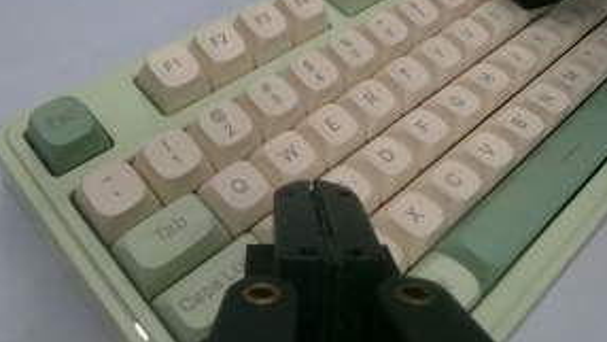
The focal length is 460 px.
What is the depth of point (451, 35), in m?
0.175
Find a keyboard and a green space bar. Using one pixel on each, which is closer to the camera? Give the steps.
Keyboard: pixel (489, 113), depth ~ 16.3 cm
Green space bar: pixel (495, 230), depth ~ 13.2 cm
Comparison: 13.2 < 16.3
Closer: green space bar
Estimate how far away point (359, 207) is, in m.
0.086
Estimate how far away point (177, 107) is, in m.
0.147
